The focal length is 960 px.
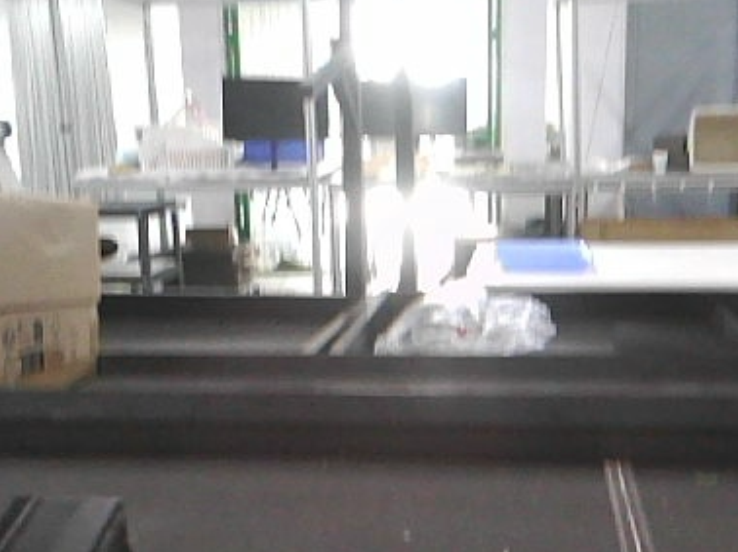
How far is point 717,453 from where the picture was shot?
3.208 ft

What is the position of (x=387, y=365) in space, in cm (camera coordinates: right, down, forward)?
(2.4, 11.8, 127.1)

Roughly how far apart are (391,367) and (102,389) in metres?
0.37

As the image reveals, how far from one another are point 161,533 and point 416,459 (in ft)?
0.92

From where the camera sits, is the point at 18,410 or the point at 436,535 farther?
the point at 18,410

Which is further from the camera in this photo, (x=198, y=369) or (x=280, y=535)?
(x=198, y=369)

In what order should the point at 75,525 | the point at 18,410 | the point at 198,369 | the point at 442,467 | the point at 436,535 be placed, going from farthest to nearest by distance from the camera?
the point at 198,369
the point at 18,410
the point at 442,467
the point at 436,535
the point at 75,525

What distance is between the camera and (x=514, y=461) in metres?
1.01

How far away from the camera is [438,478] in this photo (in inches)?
38.55

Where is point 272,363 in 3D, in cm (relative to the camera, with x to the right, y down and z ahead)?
(-12.9, 11.8, 130.4)

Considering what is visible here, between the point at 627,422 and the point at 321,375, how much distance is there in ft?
1.48

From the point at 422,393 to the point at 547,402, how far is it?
132 millimetres

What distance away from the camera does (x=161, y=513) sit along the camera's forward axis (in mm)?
929

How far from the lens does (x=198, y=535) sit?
34.60 inches

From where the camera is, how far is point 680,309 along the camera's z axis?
202.3cm

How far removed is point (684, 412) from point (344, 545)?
380 mm

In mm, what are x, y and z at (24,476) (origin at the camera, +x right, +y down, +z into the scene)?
(-359, 211, 1042)

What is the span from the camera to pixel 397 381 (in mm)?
1271

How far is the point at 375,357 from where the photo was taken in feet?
4.18

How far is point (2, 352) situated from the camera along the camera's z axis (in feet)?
3.76

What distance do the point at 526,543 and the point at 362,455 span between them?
10.31 inches

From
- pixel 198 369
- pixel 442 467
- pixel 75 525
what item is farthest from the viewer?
pixel 198 369
